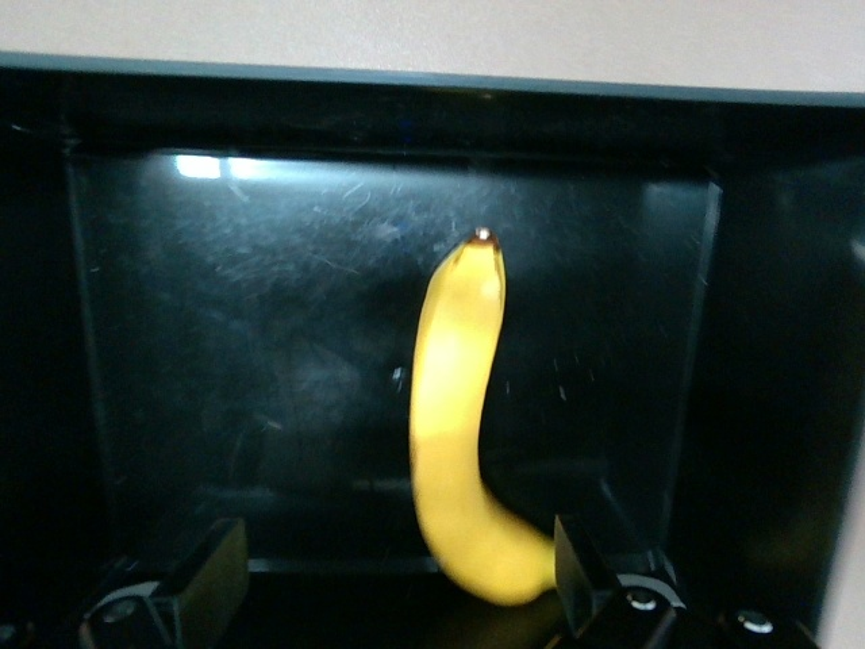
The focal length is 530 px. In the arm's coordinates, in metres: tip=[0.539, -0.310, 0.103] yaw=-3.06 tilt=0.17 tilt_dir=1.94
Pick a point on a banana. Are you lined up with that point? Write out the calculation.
Banana: at (460, 407)
Where the gripper would land: (405, 431)
Gap right in the picture ≈ 0.024 m
Gap up in the picture ≈ 0.012 m
Picture right, in the arm's axes = (cos(yaw), sin(yaw)) = (cos(-3.06), sin(-3.06)) = (-0.997, -0.082)
Picture up, in the arm's axes = (-sin(yaw), cos(yaw)) = (0.082, -0.997)
Move = gap right × picture right + gap up × picture up = 0.024 × (-0.997, -0.082) + 0.012 × (0.082, -0.997) = (-0.023, -0.014) m
Target = tip + move = (0.539, -0.310) + (-0.023, -0.014) = (0.516, -0.324) m
Length of the move = √((-0.023)² + (-0.014)²) = 0.027 m
Lined up (within 0.02 m)? 0.027 ≥ 0.02, so no
